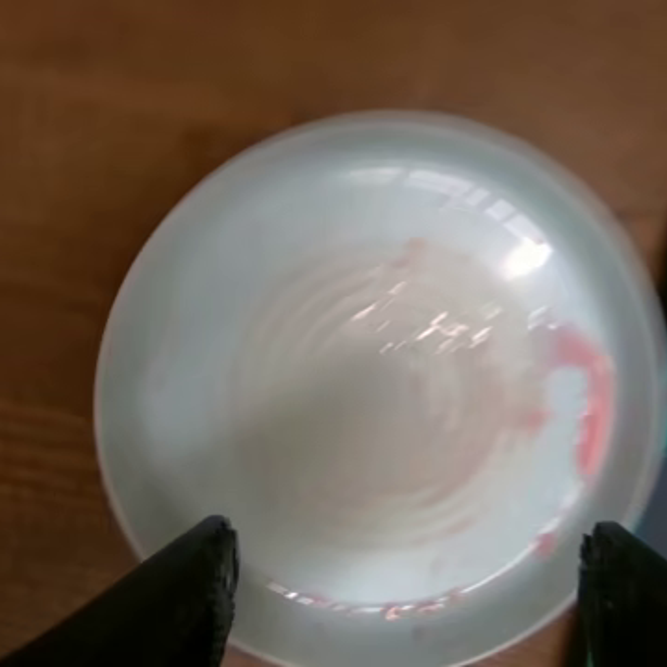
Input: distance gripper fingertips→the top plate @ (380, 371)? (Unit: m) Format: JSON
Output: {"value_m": 0.13}
